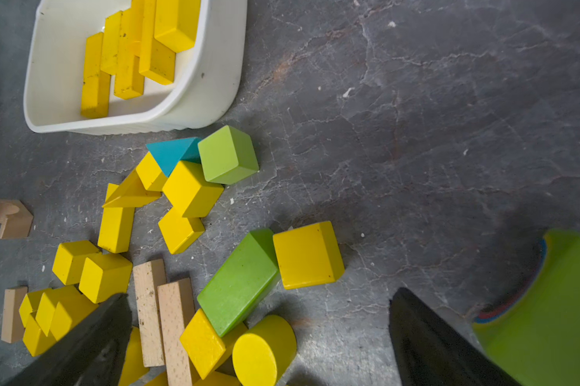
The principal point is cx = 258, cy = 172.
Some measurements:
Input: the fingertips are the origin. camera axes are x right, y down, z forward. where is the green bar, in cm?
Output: (-1.1, 1.8, 6.9)
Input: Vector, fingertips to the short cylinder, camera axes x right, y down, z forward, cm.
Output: (0.4, 5.2, 5.5)
